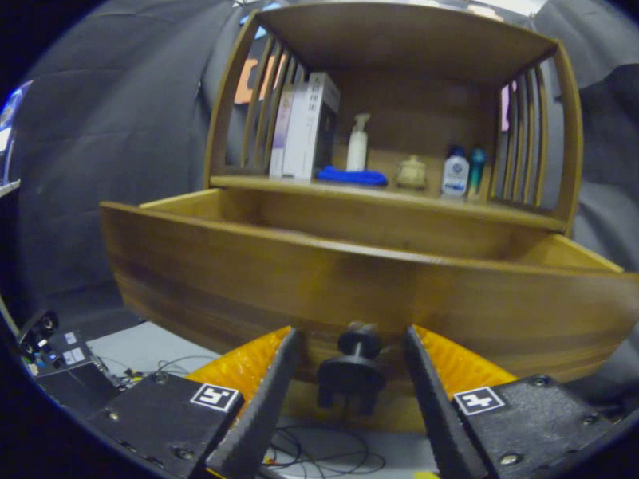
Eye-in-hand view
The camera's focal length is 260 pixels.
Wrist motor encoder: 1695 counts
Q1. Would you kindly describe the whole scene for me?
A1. A gripper with orange-padded fingers is in front of a wooden cabinet with its drawer pulled open. The shelf above the drawer holds boxes or books, some bottles, a blue cloth and a small pale pot. Dark fabric hangs around the cabinet, and cables lie on the pale floor below.

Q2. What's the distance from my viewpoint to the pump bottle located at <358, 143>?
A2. About 22.1 inches

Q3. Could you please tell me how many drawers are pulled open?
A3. One drawer.

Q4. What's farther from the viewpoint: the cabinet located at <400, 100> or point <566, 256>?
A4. The cabinet located at <400, 100>

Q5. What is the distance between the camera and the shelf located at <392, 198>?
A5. About 11.8 inches

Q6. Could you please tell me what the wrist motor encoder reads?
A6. The wrist motor encoder reads 1695 counts.

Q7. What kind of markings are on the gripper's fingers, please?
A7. Each finger has a black-and-white square marker on it.

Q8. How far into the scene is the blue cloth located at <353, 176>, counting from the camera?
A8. About 20.1 inches

